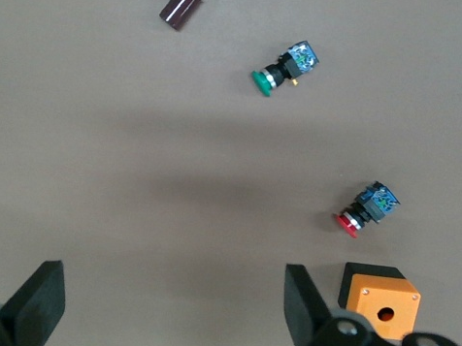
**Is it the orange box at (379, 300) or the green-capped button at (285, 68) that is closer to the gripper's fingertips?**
green-capped button

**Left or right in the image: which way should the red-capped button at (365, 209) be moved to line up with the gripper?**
left

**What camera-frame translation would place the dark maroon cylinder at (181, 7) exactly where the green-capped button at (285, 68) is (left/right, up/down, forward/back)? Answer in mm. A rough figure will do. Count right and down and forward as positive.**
[130, 74, 7]

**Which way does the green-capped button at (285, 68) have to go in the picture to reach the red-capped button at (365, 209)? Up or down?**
down

